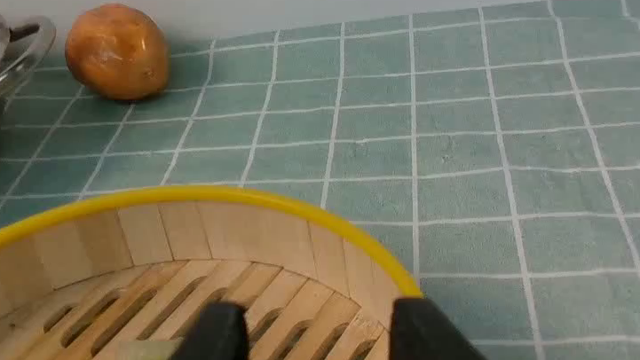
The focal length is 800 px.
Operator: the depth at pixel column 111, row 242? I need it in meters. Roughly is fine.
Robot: 0.37 meters
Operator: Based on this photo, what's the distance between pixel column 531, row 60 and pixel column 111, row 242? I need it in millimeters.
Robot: 291 millimeters
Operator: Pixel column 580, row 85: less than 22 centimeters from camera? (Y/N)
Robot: N
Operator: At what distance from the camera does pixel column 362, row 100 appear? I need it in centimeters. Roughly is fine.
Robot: 50 centimeters
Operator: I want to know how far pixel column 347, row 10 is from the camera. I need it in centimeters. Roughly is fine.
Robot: 58 centimeters
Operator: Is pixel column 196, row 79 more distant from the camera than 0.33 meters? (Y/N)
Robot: Y
